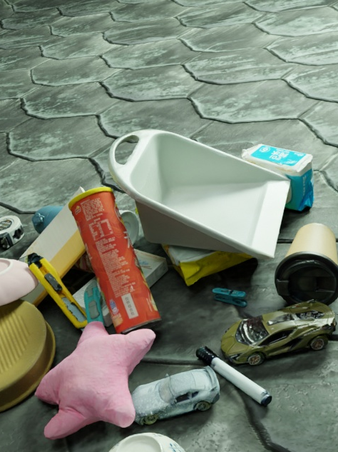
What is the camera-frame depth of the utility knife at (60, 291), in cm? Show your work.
Opposite edges: (30, 253), (84, 326)
True size across the line of sight: about 14.0 cm
Size in the image = sqrt((84 - 30)^2 + (326 - 253)^2) = 91 px
Focal length: about 650 px
Depth = focal length * true size / size in the image = 650 * 14.0 / 91 = 100.0 cm
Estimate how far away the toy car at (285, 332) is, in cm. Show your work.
Opposite edges: (220, 348), (336, 321)
True size across the line of sight: about 16.0 cm
Size in the image = sqrt((336 - 220)^2 + (348 - 321)^2) = 119 px
Depth = focal length * true size / size in the image = 650 * 16.0 / 119 = 87.4 cm
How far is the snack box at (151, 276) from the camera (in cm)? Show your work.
Opposite edges: (84, 307), (144, 252)
True size across the line of sight: about 13.3 cm
Size in the image = sqrt((144 - 84)^2 + (307 - 252)^2) = 81 px
Depth = focal length * true size / size in the image = 650 * 13.3 / 81 = 106.7 cm
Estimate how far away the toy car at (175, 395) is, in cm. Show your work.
Opposite edges: (134, 407), (219, 384)
True size across the line of sight: about 11.3 cm
Size in the image = sqrt((219 - 134)^2 + (407 - 384)^2) = 88 px
Depth = focal length * true size / size in the image = 650 * 11.3 / 88 = 83.5 cm
